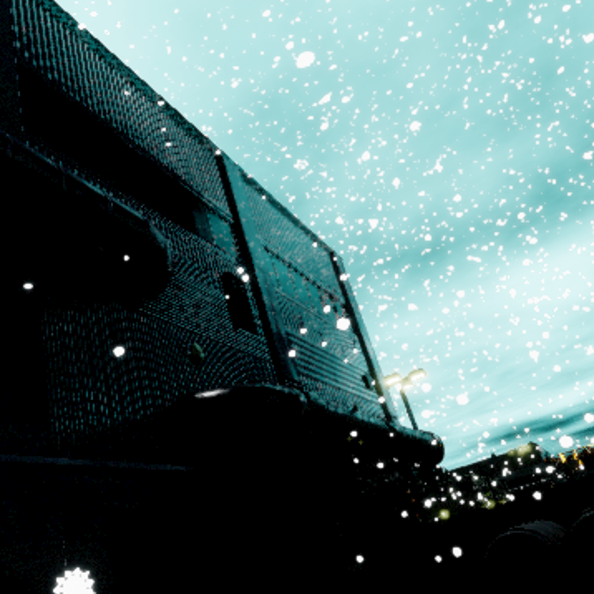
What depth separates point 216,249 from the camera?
1359 cm

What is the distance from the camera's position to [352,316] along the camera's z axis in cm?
2176

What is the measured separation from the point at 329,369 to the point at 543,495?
695 cm

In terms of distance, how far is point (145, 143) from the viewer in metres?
12.8

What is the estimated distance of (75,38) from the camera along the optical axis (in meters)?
12.2

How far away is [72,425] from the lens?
22.5 ft

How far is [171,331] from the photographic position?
33.1ft

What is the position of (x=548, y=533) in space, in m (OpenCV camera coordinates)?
(2.89, 2.75, 6.12)

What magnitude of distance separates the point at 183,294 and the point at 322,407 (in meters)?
3.73

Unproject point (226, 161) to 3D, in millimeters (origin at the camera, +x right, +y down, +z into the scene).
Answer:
(-2200, -4014, 16610)

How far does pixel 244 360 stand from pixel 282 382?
1.43 meters

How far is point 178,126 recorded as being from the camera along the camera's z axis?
15.1 metres

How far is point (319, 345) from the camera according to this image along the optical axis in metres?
17.0

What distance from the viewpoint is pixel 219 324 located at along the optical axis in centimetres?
1190

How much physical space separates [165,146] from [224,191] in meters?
2.62

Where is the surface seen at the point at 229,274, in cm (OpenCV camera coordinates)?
(-168, -51, 1306)
